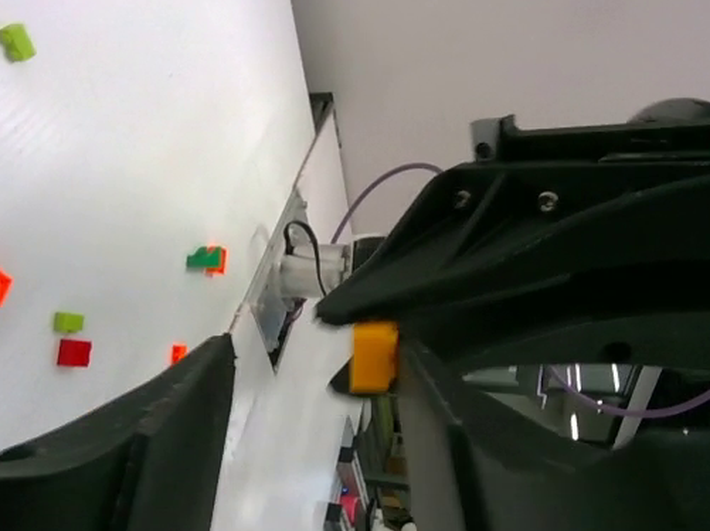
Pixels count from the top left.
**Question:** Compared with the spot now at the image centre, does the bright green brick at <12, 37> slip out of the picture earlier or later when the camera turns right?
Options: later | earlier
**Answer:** earlier

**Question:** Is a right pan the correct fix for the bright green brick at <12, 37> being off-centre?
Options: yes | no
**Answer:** no

